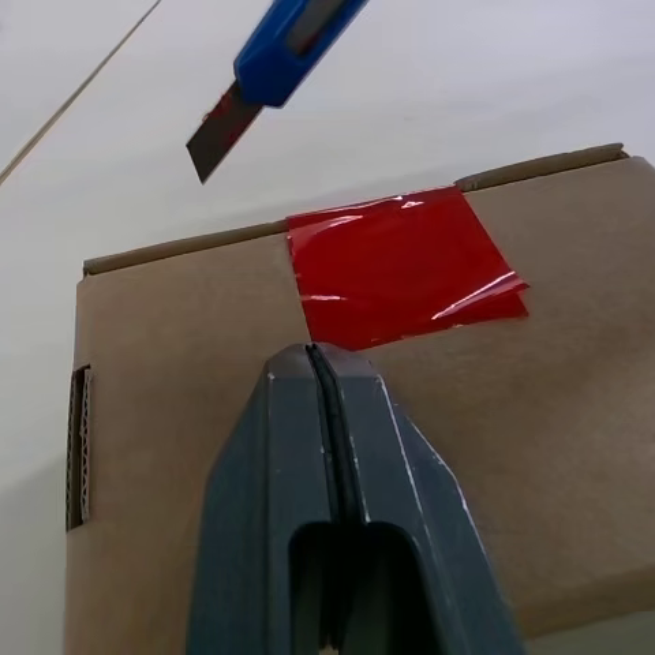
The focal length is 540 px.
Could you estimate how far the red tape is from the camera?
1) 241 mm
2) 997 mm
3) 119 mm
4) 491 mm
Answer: 3
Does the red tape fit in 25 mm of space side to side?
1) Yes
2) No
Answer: 2
